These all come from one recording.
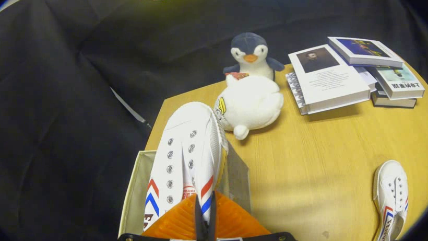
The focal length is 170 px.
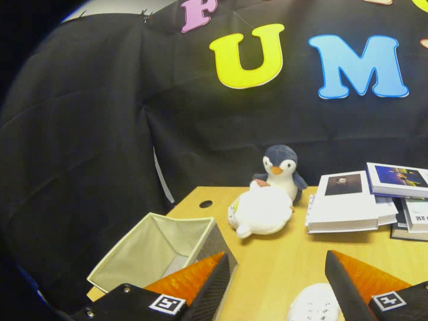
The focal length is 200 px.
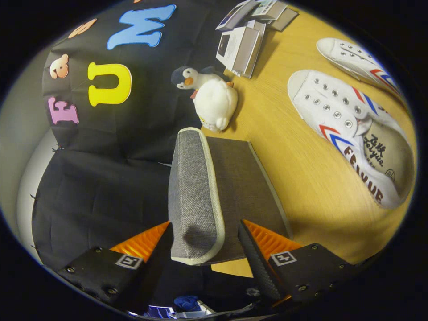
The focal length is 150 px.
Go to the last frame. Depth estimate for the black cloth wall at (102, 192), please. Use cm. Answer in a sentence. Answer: The black cloth wall at (102, 192) sits about 75.5 centimetres away.
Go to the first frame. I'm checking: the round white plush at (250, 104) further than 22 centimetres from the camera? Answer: yep
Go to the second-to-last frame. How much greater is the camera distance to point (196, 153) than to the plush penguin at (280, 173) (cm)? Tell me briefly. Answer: by 46.6 centimetres
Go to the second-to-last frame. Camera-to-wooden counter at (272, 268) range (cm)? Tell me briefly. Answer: Around 36.8 centimetres.
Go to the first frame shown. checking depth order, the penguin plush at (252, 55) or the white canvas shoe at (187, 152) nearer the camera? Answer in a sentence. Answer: Pretty sure it's the white canvas shoe.
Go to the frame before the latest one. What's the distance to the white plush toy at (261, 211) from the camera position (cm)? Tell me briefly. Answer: Maybe 46.6 centimetres.
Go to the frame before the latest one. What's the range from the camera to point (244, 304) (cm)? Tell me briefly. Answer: Roughly 29.4 centimetres.
